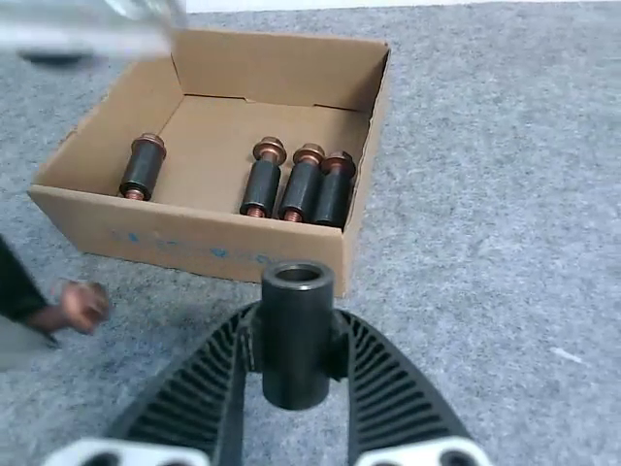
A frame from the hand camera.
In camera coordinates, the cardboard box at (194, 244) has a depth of 21.0 centimetres.
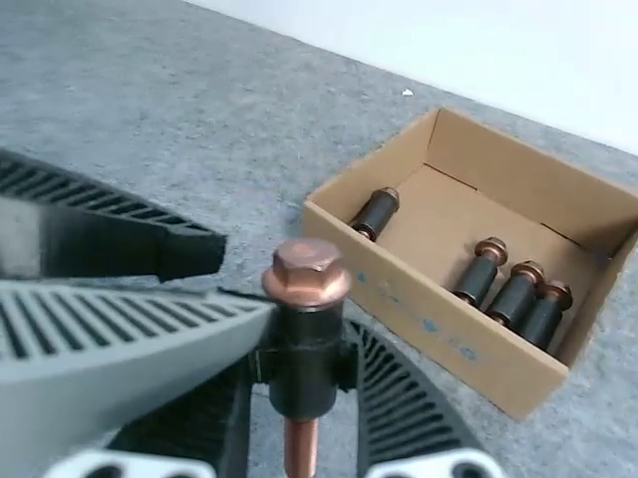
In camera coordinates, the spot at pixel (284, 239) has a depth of 29.7 centimetres.
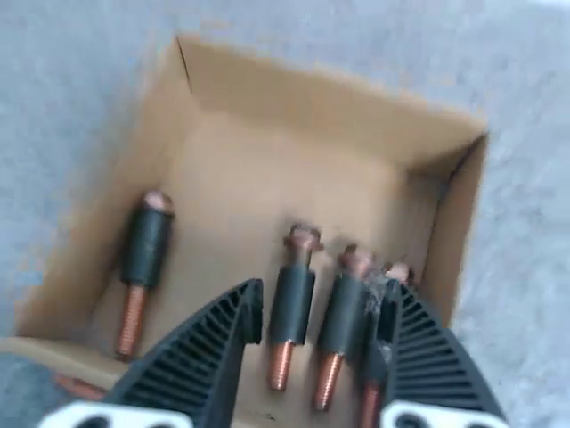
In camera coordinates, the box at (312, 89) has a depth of 19.5 centimetres.
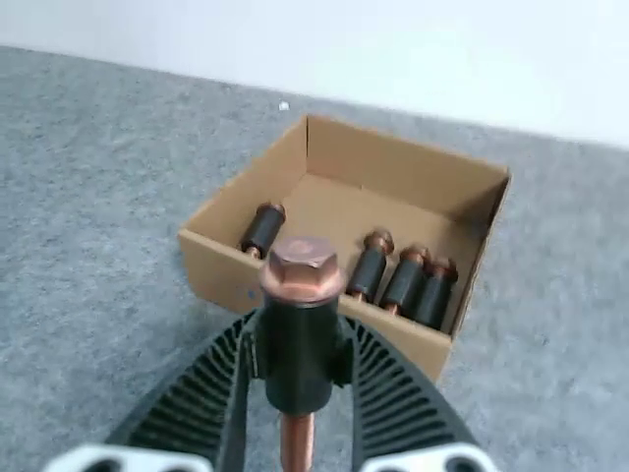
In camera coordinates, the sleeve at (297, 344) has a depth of 10.5 centimetres.
